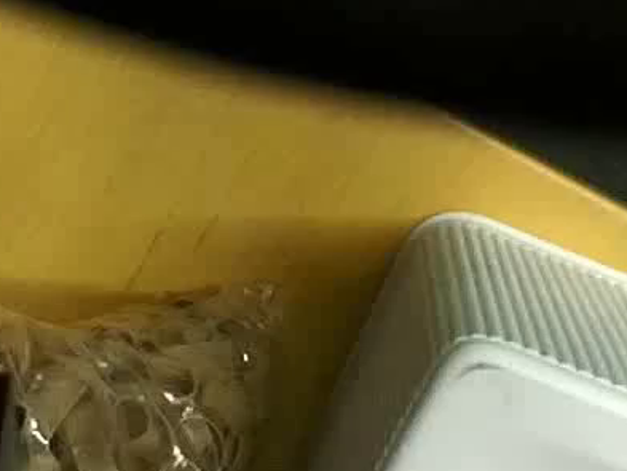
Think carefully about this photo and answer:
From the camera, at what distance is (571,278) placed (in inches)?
20.40

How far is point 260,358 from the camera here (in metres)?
0.552

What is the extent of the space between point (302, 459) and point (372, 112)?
172 mm

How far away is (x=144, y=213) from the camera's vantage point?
1.839ft

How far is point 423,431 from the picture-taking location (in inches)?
16.13

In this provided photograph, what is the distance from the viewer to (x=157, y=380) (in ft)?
1.547

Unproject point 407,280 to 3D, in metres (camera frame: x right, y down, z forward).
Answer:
(0.039, 0.019, 0.510)

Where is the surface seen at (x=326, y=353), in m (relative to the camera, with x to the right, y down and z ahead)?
(0.005, 0.057, 0.569)

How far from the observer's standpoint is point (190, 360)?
503 millimetres

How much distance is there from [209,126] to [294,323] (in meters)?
0.102

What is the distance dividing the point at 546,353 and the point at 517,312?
0.123 feet

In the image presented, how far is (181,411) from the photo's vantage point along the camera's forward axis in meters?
0.469

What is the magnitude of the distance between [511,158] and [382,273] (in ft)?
0.253

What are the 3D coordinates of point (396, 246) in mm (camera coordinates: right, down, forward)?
(37, 6, 555)

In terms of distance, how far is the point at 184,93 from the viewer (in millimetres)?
547

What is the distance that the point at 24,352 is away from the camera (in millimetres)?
416
